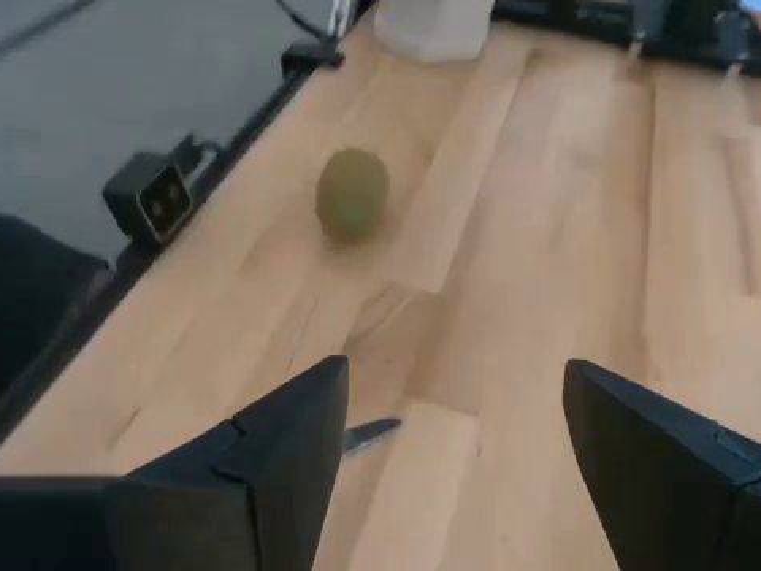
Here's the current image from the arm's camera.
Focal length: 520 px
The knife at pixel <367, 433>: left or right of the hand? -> Left.
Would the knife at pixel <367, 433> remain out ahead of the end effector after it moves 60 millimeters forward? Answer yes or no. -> Yes.
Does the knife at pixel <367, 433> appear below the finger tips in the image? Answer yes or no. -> Yes.
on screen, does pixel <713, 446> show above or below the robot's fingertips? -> Below.
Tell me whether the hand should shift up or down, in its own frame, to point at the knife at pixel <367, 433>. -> Down.
